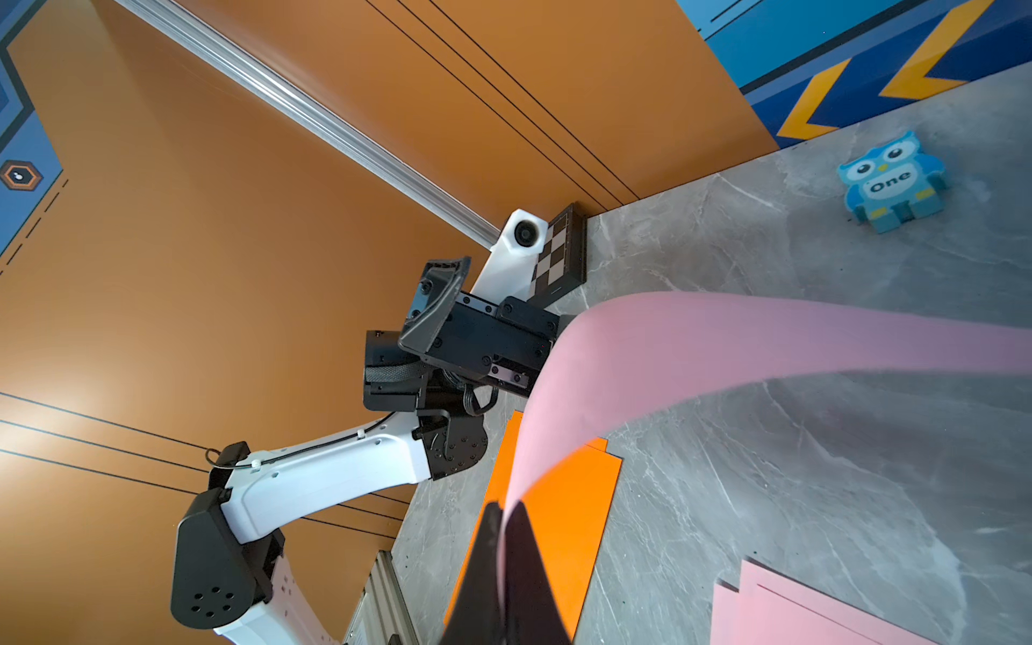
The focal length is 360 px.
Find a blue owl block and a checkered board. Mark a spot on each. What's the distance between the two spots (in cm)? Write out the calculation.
Blue owl block: at (894, 180), depth ≈ 28.3 cm
Checkered board: at (560, 272), depth ≈ 59.7 cm
Difference across the image ≈ 21.6 cm
Depth difference = 59.7 - 28.3 = 31.4 cm
Total distance = √(difference across the image² + depth difference²) = √(21.6² + 31.4²) = 38.1 cm
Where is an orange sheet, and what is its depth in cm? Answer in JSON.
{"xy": [567, 500], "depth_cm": 43.4}
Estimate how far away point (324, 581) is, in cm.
75.3
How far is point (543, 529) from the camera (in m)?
0.444
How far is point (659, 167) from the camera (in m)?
0.521
